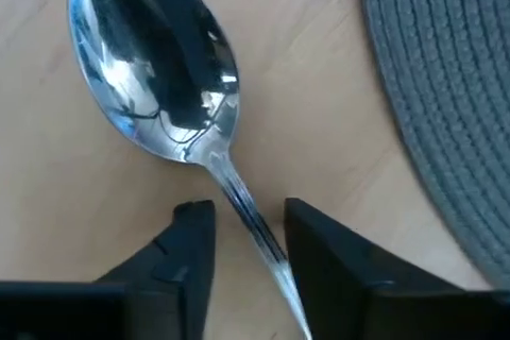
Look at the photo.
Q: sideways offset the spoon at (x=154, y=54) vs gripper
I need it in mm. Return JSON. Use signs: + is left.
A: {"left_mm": 22}
